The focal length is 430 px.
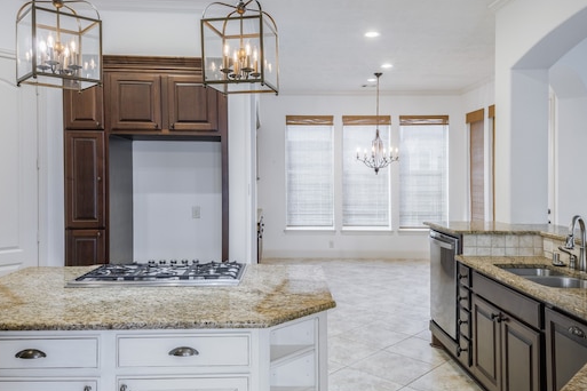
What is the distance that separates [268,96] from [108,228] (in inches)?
181

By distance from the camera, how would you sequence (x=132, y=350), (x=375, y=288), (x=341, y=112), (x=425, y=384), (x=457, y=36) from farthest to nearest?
(x=341, y=112)
(x=375, y=288)
(x=457, y=36)
(x=425, y=384)
(x=132, y=350)

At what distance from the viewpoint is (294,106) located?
7618mm

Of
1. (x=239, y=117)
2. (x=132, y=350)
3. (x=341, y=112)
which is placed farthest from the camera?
(x=341, y=112)

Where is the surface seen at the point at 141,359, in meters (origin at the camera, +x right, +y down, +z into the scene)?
(-0.58, 0.63, 1.67)

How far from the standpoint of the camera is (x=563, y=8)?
3.02 metres

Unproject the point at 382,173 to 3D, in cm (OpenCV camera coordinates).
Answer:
(157, -40, 770)

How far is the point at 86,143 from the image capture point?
11.1 ft

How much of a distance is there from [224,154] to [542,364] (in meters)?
2.47

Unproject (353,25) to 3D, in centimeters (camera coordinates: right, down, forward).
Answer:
(59, -169, 429)

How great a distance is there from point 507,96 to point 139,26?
3272 millimetres

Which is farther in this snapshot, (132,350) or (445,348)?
(445,348)

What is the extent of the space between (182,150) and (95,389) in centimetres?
238

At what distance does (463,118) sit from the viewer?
7543mm

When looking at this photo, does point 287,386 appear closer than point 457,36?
Yes

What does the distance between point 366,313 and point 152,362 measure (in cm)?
340

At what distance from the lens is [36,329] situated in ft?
5.35

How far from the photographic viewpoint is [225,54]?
182 centimetres

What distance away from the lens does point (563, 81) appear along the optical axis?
470cm

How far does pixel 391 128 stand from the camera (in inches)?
301

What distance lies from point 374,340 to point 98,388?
278cm

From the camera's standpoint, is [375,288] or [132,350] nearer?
[132,350]

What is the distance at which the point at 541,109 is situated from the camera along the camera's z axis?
12.2ft
